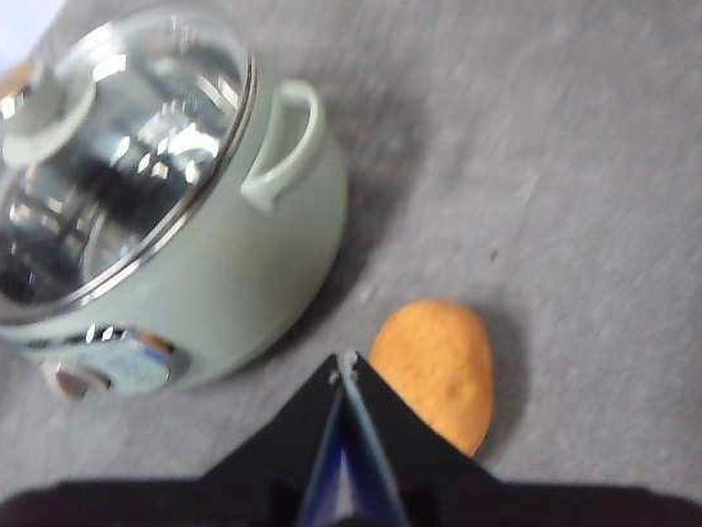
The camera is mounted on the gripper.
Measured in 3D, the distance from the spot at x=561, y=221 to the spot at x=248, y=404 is 0.23 m.
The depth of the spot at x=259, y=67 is 0.33 m.
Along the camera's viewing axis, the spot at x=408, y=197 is 0.41 m out.
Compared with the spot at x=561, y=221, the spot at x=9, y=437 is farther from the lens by 0.13 m.
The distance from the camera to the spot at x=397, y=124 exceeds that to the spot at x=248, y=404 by 0.06 m.
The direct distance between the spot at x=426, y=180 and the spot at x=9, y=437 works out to 0.40 m.
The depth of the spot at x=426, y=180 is 0.41 m.
